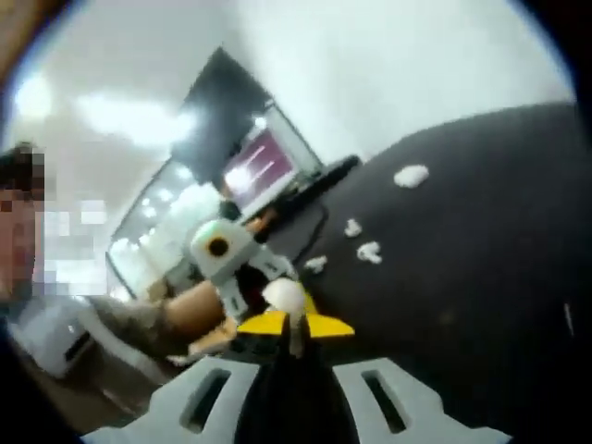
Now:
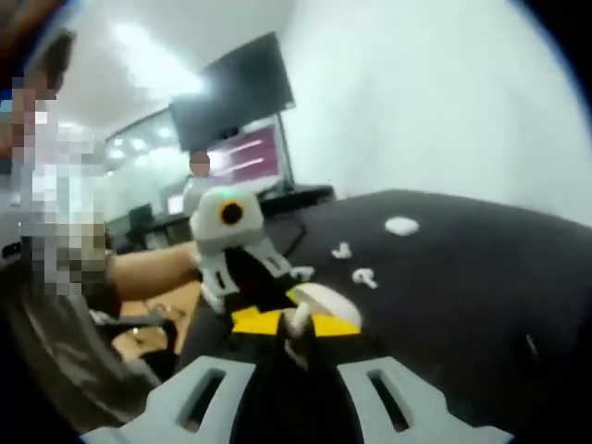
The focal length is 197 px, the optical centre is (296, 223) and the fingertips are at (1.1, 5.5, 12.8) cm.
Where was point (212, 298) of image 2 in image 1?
[234, 320]
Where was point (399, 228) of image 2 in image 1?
[407, 179]
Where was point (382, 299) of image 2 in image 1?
[386, 272]
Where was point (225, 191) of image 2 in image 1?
[206, 231]
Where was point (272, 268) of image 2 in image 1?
[270, 273]
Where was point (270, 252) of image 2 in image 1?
[268, 258]
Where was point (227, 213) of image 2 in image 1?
[214, 248]
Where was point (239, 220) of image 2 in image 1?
[228, 248]
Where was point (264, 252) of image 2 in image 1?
[262, 260]
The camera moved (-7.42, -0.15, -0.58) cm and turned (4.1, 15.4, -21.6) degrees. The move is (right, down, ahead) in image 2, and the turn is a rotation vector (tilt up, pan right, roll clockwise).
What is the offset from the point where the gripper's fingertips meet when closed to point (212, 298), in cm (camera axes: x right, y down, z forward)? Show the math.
Same point in image 1: (234, 320)
Lens distortion: too large to triangulate
Depth by eye ≈ 15.6 cm
Right of the camera ≈ -7.6 cm
Down from the camera ≈ 6.7 cm
From the fingertips = (right, down, depth) - fingertips = (-7.6, 6.7, 15.6) - (1.1, 5.5, 12.8) = (-8.7, 1.2, 2.8) cm
Between the fingers? no
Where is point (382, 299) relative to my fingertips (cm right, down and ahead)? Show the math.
Same point in image 1: (386, 272)
Lens distortion: too large to triangulate
Depth by eye ≈ 17.0 cm
Right of the camera ≈ 8.4 cm
Down from the camera ≈ 7.5 cm
From the fingertips = (right, down, depth) - fingertips = (8.4, 7.5, 17.0) - (1.1, 5.5, 12.8) = (7.3, 2.0, 4.2) cm
Between the fingers? no
